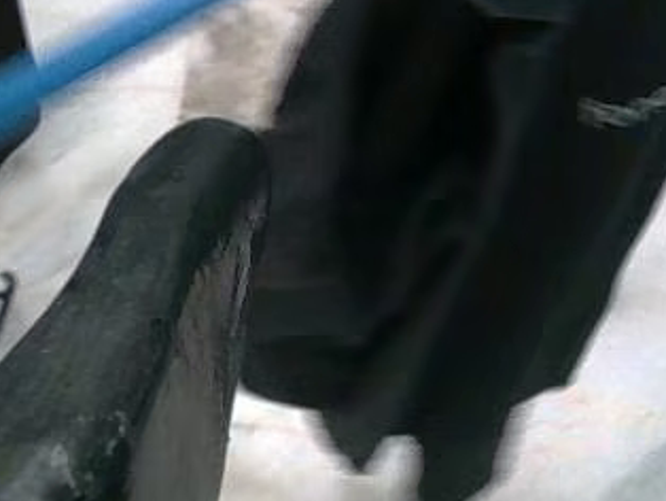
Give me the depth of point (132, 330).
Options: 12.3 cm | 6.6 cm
6.6 cm
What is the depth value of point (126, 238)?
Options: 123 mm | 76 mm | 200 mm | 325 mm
76 mm
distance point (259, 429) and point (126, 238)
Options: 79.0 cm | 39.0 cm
79.0 cm
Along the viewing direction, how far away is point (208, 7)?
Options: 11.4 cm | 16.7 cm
16.7 cm
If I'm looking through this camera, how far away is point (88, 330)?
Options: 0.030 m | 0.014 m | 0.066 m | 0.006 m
0.066 m
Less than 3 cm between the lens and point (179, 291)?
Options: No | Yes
No
